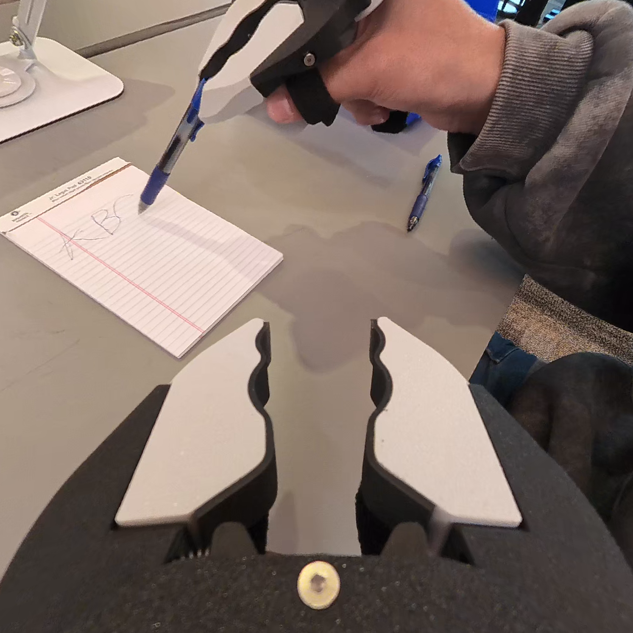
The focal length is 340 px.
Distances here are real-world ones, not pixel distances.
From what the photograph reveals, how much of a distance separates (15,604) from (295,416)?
190 mm

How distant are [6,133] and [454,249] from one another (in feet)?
1.50

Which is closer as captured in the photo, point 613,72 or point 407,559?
point 407,559

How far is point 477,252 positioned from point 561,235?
96mm

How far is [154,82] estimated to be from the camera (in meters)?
0.45

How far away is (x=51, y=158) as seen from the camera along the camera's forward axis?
13.93 inches

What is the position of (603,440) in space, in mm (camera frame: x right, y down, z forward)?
(297, 131, 335)

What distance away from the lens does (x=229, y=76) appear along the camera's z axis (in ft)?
0.71

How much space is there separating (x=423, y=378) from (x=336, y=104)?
196 millimetres

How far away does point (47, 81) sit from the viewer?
1.380ft

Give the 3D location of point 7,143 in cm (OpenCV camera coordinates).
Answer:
(-30.1, -16.5, 36.0)

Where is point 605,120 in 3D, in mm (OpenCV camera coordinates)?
(166, -110, 204)

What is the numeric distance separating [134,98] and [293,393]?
40.7 cm

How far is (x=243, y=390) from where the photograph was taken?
0.293ft

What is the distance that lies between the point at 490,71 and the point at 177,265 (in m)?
0.25

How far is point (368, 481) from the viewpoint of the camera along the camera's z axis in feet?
0.23

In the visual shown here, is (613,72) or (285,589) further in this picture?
(613,72)

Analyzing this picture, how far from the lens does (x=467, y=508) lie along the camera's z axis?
0.06 meters

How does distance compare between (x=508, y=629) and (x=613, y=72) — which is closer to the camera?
(x=508, y=629)

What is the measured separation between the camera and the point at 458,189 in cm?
40.1

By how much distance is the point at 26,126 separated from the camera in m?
0.37
